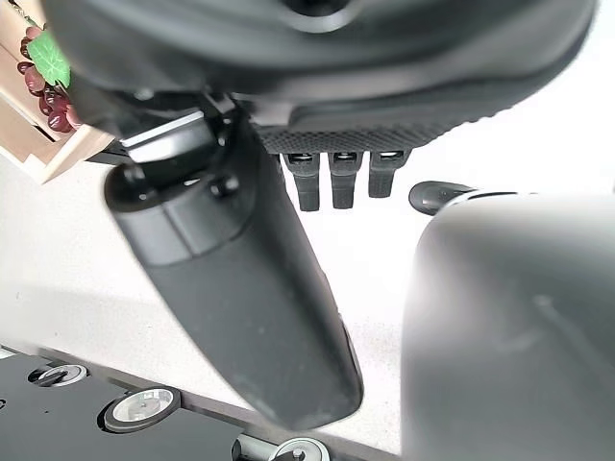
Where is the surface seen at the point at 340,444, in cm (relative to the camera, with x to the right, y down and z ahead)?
(7.8, 44.4, 62.1)

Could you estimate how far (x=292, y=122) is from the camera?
63 millimetres

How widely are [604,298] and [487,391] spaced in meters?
0.072

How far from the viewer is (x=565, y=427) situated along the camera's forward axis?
0.378 feet

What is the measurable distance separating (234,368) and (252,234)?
0.038 meters

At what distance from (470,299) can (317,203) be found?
0.315 feet

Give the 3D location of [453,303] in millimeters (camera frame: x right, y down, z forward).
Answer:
(81, 36, 158)

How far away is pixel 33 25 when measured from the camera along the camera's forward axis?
0.361m

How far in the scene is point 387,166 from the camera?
132 millimetres

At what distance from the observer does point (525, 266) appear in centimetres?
14.8

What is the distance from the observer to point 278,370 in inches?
3.14

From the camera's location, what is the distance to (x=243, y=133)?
63 mm

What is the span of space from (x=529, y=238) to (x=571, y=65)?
18.33 inches

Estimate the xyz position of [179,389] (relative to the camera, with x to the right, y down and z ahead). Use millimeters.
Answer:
(-358, 432, 828)

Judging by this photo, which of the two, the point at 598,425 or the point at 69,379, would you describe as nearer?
the point at 598,425

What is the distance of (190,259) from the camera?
0.061 metres

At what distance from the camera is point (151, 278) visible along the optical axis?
6.4 centimetres

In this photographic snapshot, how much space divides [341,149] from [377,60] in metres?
0.044

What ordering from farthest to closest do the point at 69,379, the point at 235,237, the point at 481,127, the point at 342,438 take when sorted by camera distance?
the point at 69,379
the point at 342,438
the point at 481,127
the point at 235,237

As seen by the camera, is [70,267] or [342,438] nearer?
[342,438]

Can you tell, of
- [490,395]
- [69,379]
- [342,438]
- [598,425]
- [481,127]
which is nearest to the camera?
[598,425]

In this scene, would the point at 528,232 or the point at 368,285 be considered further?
the point at 368,285

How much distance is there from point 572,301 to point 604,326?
1.8 centimetres
